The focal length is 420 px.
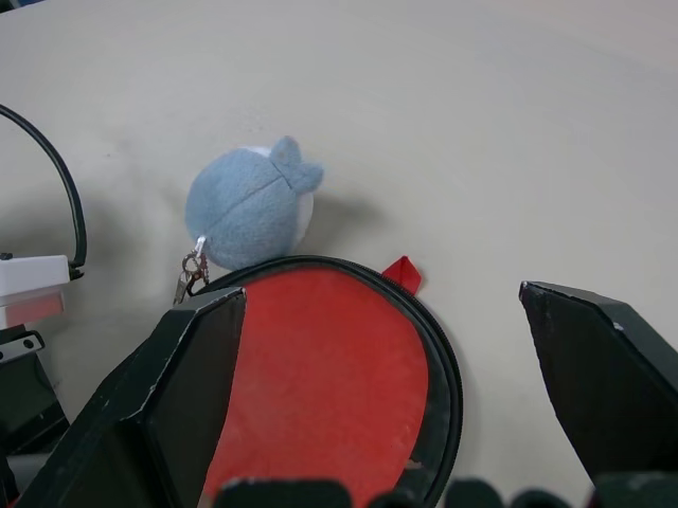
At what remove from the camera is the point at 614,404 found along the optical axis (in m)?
0.069

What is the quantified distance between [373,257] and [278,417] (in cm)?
11.7

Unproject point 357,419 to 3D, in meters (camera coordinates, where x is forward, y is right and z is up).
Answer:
(0.217, 0.012, -0.086)

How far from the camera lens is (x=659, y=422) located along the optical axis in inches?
2.37

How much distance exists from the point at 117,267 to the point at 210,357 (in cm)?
24.3

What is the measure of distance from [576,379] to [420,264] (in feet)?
0.645

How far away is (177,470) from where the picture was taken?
0.210 feet

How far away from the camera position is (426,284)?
26.7 centimetres

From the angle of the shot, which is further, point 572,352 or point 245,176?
point 245,176

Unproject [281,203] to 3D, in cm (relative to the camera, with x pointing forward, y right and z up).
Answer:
(25.7, -3.2, 3.1)

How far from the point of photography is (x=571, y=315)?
81mm

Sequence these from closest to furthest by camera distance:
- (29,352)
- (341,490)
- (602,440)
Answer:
(341,490), (602,440), (29,352)

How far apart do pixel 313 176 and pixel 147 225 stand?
5.13 inches

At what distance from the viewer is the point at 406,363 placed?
0.232 meters

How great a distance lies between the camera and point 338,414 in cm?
21.9

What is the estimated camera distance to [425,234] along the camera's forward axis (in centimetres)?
28.7

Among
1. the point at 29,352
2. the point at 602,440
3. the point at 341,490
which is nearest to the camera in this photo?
the point at 341,490

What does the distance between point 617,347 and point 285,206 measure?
21.0 cm

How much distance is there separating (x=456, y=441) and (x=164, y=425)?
0.184 metres

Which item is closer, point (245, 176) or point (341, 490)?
point (341, 490)

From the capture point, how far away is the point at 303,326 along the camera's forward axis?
0.248m

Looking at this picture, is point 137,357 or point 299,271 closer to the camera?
point 137,357

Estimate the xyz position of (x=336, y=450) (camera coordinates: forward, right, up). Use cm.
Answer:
(20.9, 0.1, -9.9)
